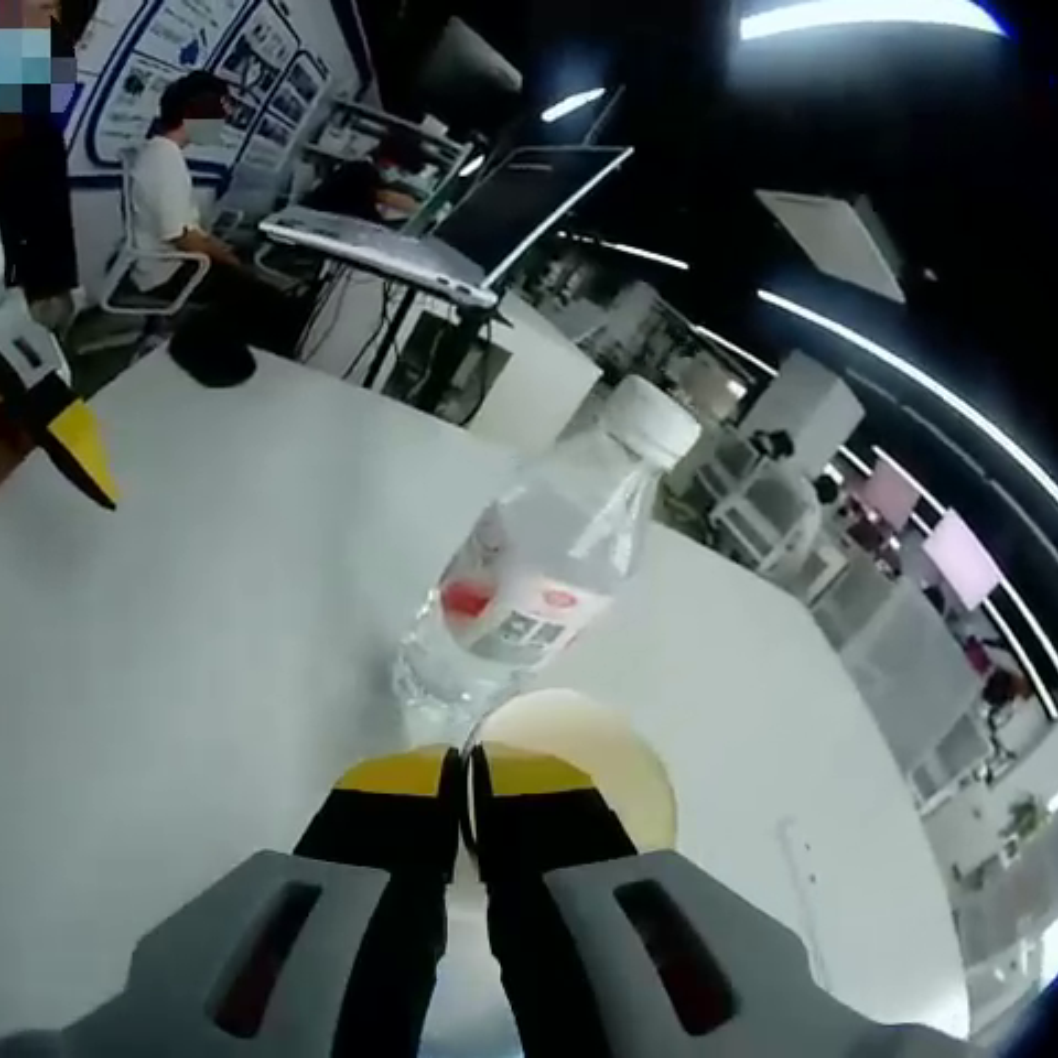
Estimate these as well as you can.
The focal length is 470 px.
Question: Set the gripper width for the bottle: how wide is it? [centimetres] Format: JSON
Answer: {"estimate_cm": 5.5}

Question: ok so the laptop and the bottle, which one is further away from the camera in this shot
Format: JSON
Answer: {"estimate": "laptop"}

